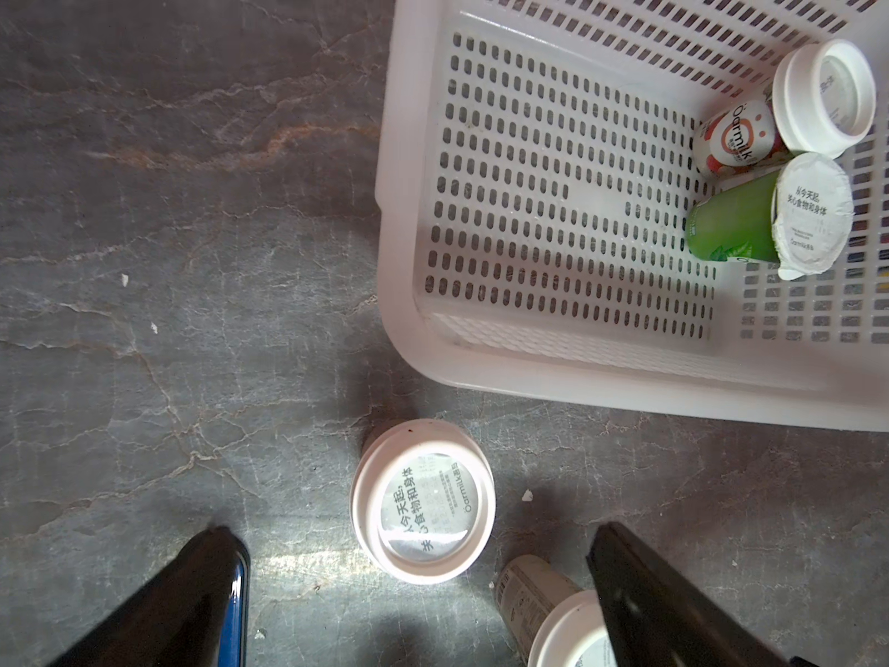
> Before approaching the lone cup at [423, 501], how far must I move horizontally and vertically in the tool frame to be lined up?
Right 4 mm, then down 66 mm.
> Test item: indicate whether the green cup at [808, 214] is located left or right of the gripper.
Right.
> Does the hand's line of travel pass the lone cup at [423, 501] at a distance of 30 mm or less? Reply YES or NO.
NO.
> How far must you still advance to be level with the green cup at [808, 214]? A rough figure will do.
195 mm.
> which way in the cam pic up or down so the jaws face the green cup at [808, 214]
Up.
